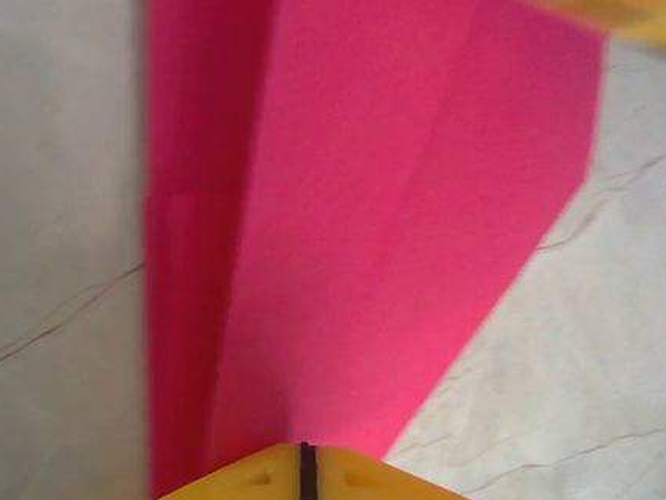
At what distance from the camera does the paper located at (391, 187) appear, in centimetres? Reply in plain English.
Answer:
The camera sees the paper located at (391, 187) at a depth of 10.0 centimetres.
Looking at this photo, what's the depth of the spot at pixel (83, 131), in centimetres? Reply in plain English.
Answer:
The spot at pixel (83, 131) lies at roughly 7.5 centimetres from the camera.
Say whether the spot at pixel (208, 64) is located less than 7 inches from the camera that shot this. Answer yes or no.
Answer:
Yes.
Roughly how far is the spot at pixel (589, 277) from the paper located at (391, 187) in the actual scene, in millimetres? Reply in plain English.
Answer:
The distance from the spot at pixel (589, 277) to the paper located at (391, 187) is 64 millimetres.
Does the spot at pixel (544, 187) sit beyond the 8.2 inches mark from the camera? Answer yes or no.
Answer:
No.
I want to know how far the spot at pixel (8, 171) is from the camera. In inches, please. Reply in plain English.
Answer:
The spot at pixel (8, 171) sits 2.8 inches from the camera.
